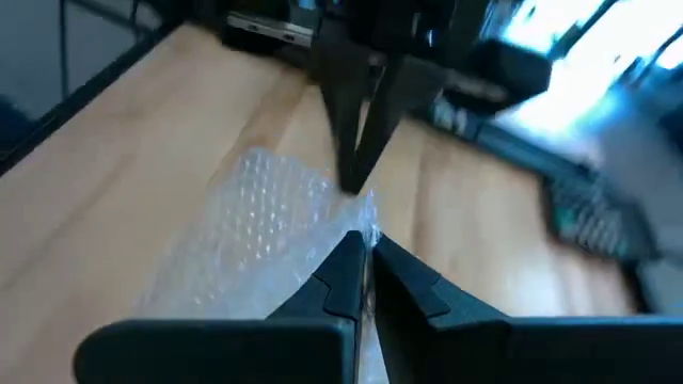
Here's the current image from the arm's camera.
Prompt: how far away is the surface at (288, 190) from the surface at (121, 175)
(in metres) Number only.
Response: 0.15

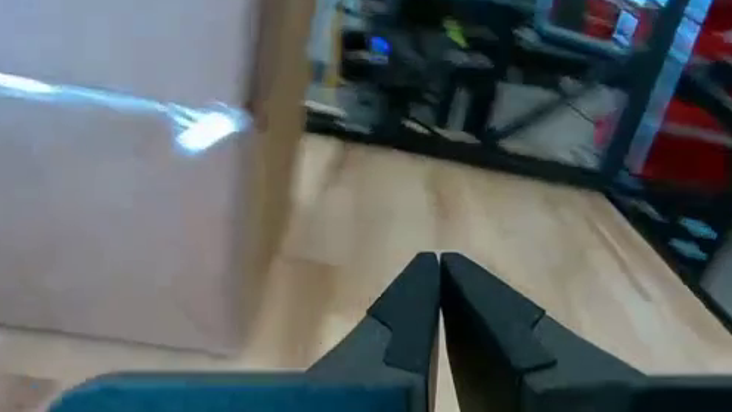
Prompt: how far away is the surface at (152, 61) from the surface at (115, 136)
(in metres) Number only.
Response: 0.05

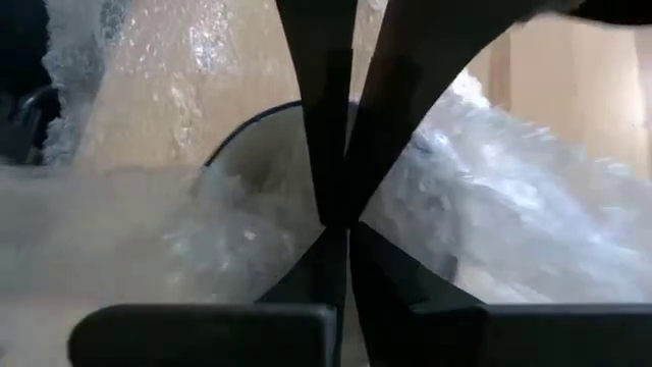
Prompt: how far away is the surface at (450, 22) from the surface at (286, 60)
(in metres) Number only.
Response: 0.16

